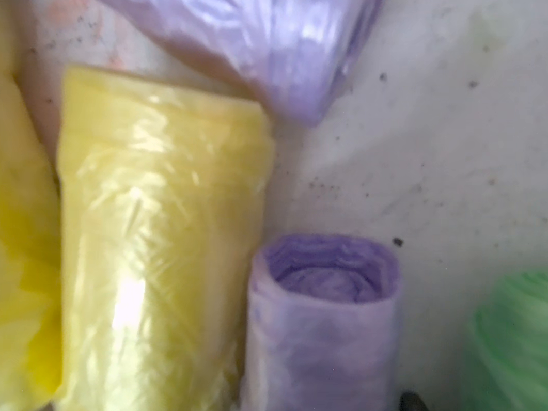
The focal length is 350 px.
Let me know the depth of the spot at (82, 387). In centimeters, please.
roughly 7.3 cm
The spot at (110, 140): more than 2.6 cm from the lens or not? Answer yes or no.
yes
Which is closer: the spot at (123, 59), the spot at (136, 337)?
the spot at (136, 337)
